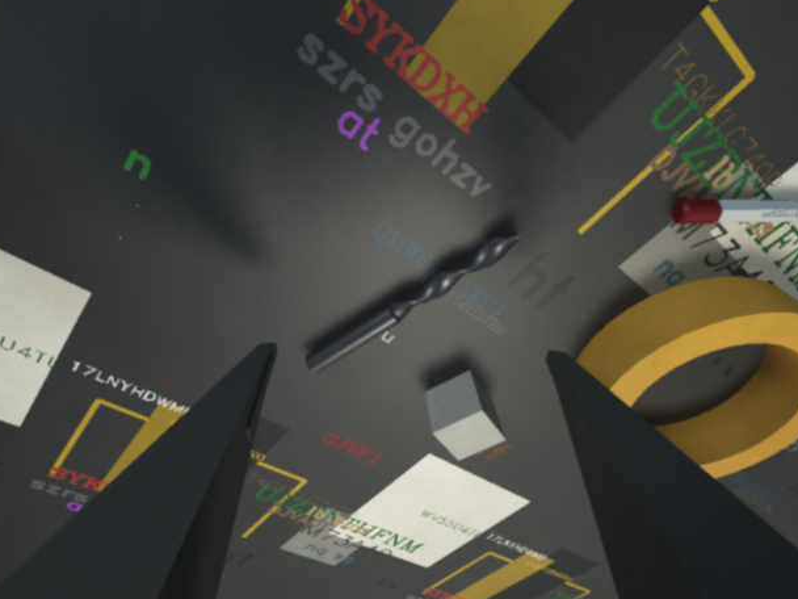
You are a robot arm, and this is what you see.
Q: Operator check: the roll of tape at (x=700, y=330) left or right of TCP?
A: right
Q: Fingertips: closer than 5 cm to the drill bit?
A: yes
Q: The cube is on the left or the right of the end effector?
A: right
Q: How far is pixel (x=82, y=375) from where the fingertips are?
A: 14.2 cm
